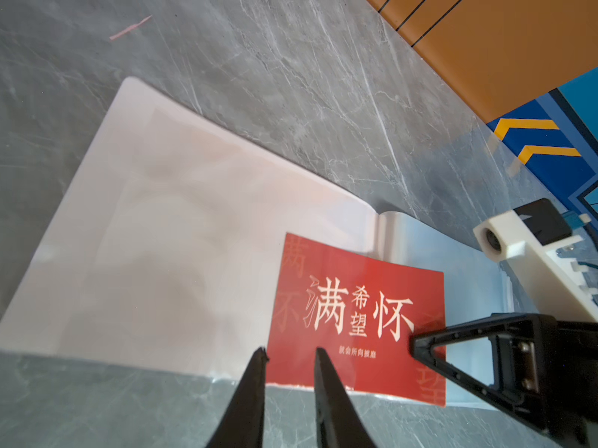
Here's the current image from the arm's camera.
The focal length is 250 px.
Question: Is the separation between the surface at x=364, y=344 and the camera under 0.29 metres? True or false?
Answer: True.

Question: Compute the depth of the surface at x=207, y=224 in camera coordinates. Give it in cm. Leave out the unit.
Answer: 16.7

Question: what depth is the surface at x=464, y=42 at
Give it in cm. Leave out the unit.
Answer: 37.3

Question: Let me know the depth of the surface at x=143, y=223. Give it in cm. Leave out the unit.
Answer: 14.9

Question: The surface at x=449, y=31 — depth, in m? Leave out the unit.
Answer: 0.367

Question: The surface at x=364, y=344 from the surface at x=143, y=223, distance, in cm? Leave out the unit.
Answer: 17.4

